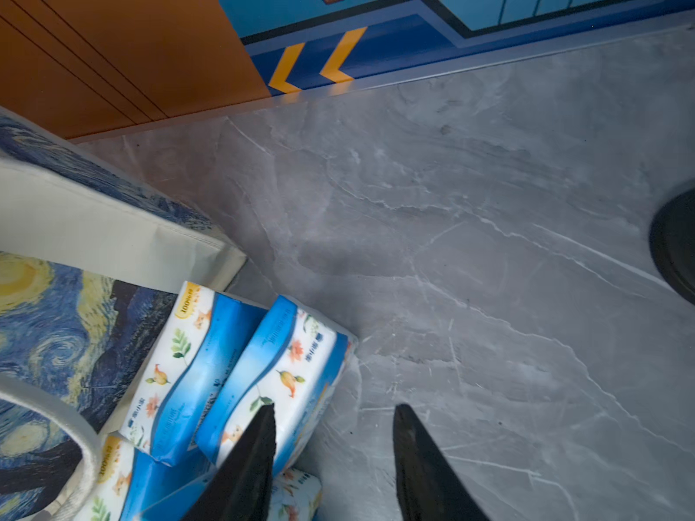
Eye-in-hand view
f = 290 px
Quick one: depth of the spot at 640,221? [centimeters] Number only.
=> 28.6
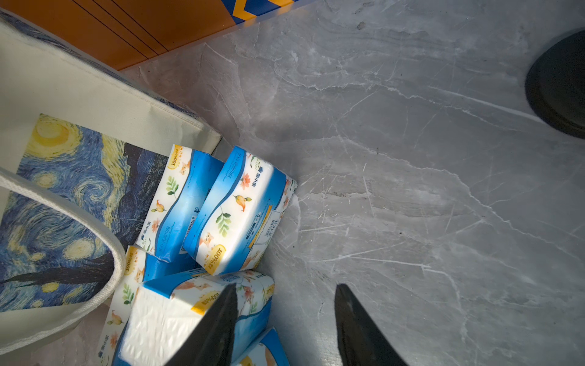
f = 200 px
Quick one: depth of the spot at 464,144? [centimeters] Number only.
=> 24.1
